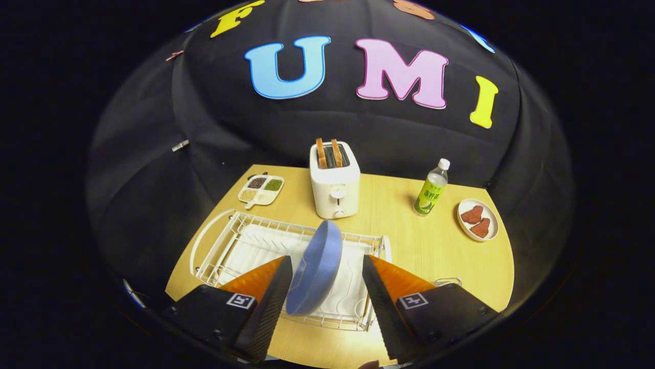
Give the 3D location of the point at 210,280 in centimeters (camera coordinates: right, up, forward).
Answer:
(-32.4, -27.3, 29.2)

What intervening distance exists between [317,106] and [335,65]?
19.1cm

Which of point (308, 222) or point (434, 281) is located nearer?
point (434, 281)

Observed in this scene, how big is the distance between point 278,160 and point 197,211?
0.559m

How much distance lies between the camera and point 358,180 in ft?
1.299

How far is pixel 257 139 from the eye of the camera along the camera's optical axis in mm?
652

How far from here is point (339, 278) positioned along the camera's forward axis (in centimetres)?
32.6

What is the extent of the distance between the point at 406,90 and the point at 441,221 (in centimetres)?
51.6

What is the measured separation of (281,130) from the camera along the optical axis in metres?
0.611

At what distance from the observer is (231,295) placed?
0.209 feet

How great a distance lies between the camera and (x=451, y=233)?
0.404 meters

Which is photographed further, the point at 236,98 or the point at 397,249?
the point at 236,98

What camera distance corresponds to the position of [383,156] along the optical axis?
2.113 feet

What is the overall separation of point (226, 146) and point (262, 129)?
25.4cm

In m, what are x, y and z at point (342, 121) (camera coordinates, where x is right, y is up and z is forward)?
(0.039, 0.289, 0.560)

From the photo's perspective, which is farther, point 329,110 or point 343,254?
point 329,110

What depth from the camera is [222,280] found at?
0.980ft
